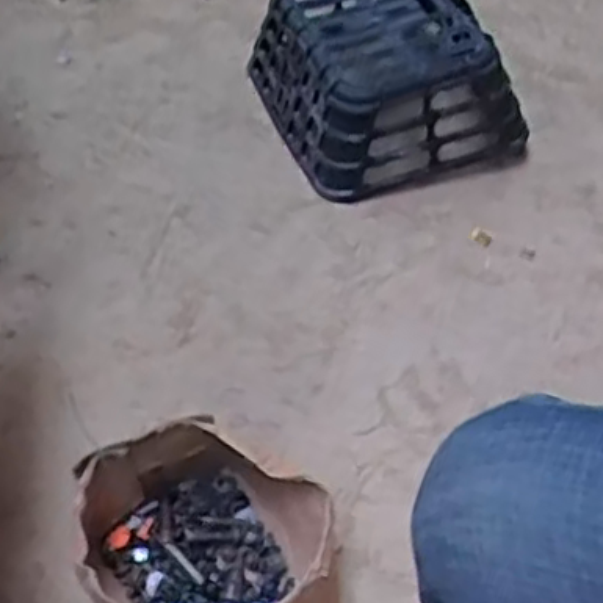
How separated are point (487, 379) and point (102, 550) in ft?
1.266

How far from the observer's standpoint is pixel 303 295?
1002mm

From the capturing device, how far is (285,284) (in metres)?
1.017

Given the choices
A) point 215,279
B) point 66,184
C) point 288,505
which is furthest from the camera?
point 66,184

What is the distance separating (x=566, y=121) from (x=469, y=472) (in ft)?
3.110

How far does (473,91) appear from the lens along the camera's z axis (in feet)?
3.622

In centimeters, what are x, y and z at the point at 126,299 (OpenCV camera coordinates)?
(-18.0, -0.1, 100.1)

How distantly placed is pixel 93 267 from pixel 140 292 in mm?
69

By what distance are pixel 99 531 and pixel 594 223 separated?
0.630 metres

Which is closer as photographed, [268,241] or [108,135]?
[268,241]

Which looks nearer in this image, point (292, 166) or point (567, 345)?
point (567, 345)

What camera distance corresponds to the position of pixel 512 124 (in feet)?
3.759

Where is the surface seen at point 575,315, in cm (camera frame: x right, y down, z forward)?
(27.6, 1.5, 97.1)

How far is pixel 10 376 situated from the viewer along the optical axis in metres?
0.915

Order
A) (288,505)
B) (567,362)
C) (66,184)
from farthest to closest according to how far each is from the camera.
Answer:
(66,184) > (567,362) > (288,505)

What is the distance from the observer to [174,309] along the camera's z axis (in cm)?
99.5

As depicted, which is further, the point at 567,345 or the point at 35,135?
the point at 35,135

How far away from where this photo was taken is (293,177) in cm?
112.7

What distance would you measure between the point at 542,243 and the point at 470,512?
742 millimetres

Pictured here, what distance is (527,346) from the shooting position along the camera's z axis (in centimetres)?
93.1

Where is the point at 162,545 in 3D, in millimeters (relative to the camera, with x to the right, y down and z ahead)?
(-113, 199, 777)

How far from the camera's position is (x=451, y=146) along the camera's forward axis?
110.1cm

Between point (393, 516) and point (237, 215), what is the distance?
416 mm
